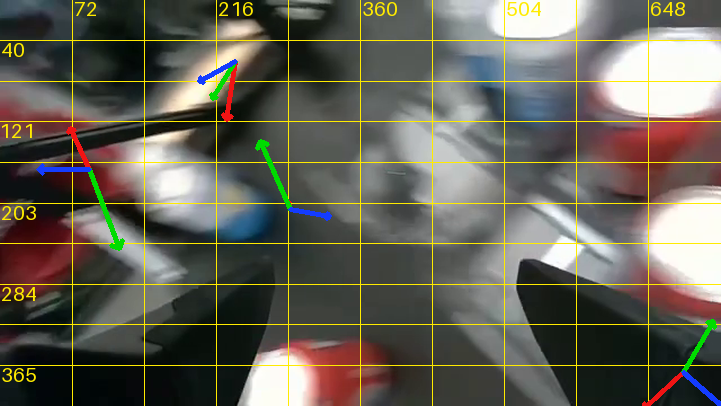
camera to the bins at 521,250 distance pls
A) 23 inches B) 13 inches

B

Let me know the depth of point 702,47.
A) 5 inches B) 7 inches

B

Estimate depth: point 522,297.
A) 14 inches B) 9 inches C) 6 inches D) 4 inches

D

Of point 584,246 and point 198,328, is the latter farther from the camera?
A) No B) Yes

A

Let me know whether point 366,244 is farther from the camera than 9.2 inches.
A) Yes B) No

A

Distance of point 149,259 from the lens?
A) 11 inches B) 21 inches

B

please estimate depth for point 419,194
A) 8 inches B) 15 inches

B

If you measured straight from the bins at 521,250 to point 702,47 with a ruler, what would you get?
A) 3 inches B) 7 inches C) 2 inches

B

